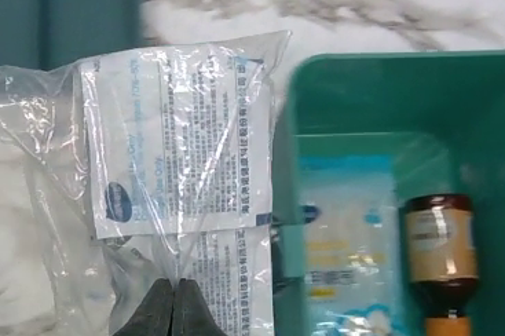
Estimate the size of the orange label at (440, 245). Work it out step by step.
Actual span ~ 4.8 cm
Endpoints: (437, 208), (444, 278)
Apparent span = sqrt((444 - 437)**2 + (278 - 208)**2) = 70 px
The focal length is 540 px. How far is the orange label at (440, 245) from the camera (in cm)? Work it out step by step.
Depth = focal length * actual span / apparent span = 540 * 4.8 / 70 = 37.0 cm
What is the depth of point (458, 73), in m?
0.322
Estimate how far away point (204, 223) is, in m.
0.144
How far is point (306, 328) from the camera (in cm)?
27.2
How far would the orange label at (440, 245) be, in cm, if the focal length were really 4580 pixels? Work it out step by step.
Depth = focal length * actual span / apparent span = 4580 * 4.8 / 70 = 314.1 cm
